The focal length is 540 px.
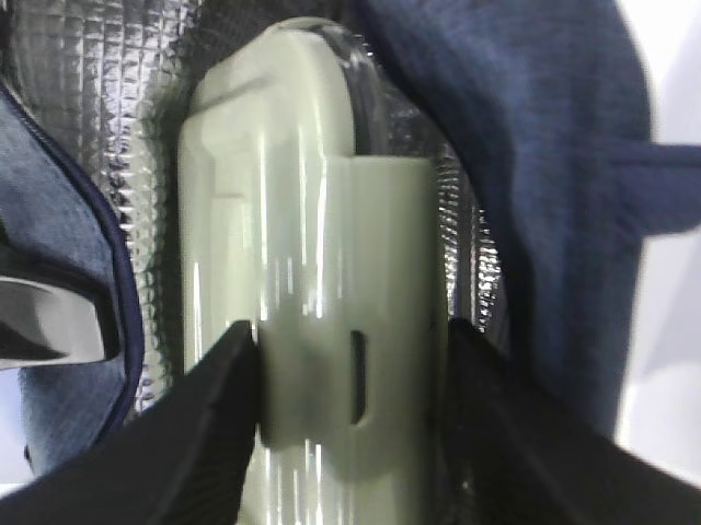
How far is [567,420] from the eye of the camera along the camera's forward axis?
7.9 centimetres

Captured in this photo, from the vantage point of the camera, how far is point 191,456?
2.71 inches

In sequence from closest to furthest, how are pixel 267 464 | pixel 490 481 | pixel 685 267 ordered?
pixel 490 481 < pixel 267 464 < pixel 685 267

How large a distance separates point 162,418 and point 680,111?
0.941ft

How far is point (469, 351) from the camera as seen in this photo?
99mm

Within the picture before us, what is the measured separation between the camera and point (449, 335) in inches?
4.21

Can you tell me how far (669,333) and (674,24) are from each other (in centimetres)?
16.0

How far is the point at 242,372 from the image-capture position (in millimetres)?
95

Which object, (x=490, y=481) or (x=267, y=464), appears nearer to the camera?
(x=490, y=481)

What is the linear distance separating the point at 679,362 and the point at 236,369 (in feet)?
0.767

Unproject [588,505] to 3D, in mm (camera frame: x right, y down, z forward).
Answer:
(25, 28, 58)

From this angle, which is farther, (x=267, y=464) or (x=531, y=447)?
(x=267, y=464)

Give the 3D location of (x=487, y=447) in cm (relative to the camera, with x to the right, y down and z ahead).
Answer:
(2.0, 3.1, 8.0)

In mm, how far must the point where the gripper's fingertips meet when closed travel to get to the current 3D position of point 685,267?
204

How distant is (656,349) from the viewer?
258 mm

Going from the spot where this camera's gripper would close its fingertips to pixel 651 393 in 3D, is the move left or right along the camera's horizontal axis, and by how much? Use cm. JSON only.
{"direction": "right", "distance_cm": 14.3}

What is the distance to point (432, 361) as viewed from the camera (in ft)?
0.326

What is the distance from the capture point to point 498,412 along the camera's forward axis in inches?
3.15

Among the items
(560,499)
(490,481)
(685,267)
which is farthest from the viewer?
(685,267)

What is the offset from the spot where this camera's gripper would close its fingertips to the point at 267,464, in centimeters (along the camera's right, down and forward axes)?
(-1.5, 1.8, -1.5)

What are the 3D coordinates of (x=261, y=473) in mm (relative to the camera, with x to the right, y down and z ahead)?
(-18, 46, 108)

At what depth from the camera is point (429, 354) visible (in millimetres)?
98

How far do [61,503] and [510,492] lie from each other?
0.174 feet

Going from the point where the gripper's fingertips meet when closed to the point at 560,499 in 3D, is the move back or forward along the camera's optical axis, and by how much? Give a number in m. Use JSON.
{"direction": "back", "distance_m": 0.062}

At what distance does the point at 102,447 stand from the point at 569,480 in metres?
0.059
